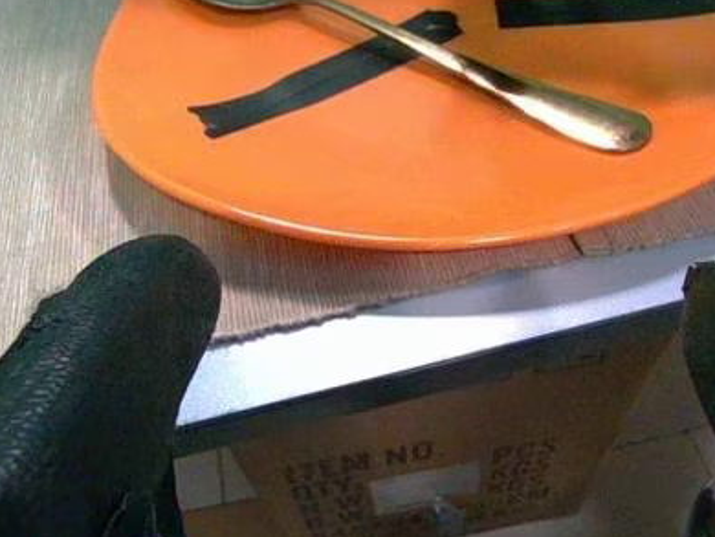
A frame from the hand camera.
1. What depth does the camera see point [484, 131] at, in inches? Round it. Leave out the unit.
9
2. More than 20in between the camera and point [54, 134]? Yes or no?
No
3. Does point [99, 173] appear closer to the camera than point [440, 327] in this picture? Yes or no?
No
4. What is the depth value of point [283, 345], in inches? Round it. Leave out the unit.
8
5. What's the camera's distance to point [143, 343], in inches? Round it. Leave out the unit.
3
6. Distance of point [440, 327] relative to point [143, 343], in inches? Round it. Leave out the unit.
5
